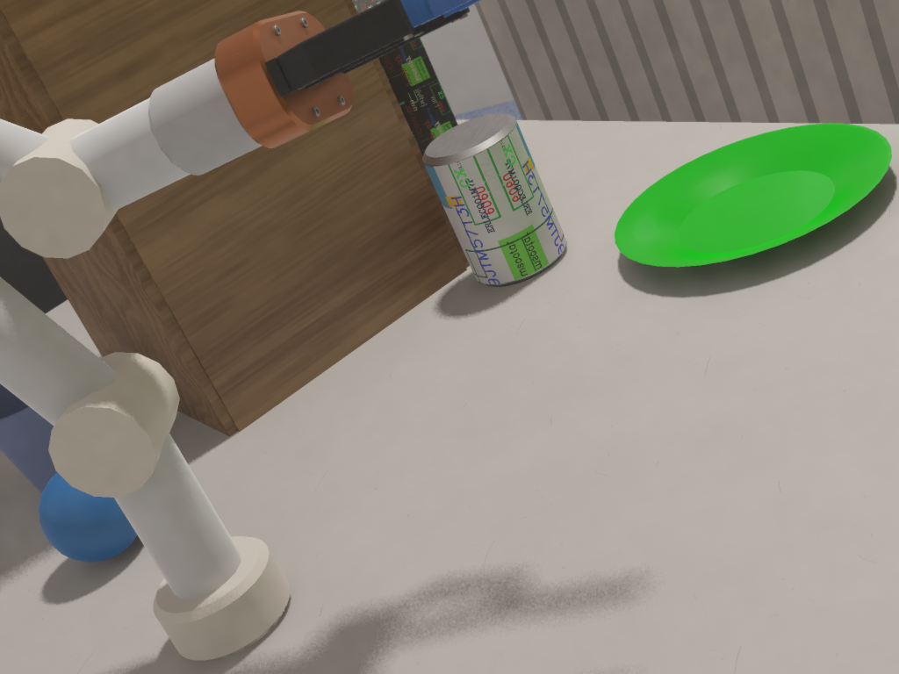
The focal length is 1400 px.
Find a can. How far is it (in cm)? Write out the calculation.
Pixel: (495, 200)
Endpoints: (462, 123), (528, 278)
Size in the image = √((528 − 462)² + (278 − 123)²) = 168 px
Actual size ≈ 12.5 cm
Depth = focal length × actual size ÷ size in the image = 1400 × 12.5 ÷ 168 = 104.2 cm
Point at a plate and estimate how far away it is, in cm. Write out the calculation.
Pixel: (752, 195)
Endpoints: (617, 244), (890, 146)
Size in the image = √((890 − 617)² + (244 − 146)²) = 290 px
Actual size ≈ 19.2 cm
Depth = focal length × actual size ÷ size in the image = 1400 × 19.2 ÷ 290 = 92.7 cm
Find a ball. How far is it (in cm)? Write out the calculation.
Pixel: (82, 522)
Endpoints: (40, 504), (129, 545)
Size in the image = √((129 − 40)² + (545 − 504)²) = 98 px
Actual size ≈ 6.2 cm
Depth = focal length × actual size ÷ size in the image = 1400 × 6.2 ÷ 98 = 88.6 cm
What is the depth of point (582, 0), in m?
1.555
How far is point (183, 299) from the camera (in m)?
0.964
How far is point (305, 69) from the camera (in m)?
0.605
